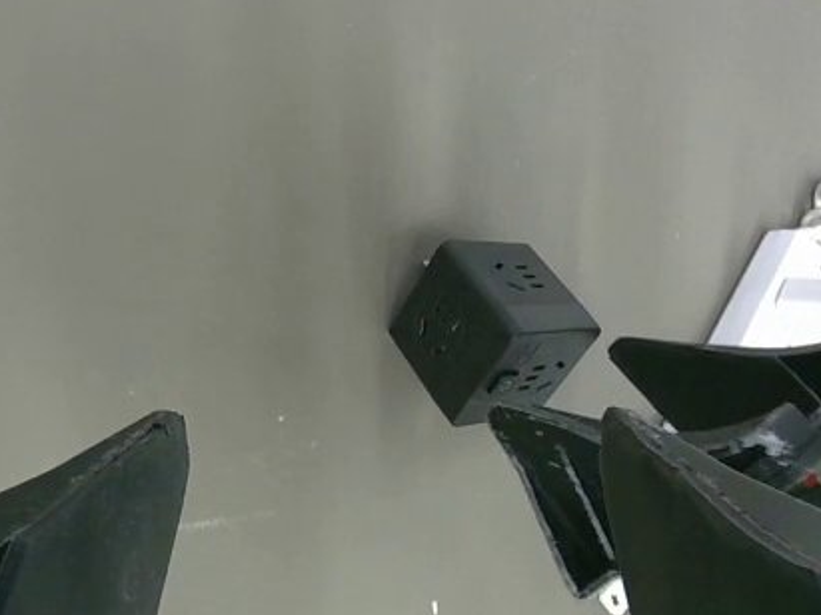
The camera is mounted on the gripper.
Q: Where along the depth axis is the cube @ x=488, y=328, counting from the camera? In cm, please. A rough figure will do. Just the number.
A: 32
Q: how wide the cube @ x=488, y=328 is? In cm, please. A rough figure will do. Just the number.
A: 8
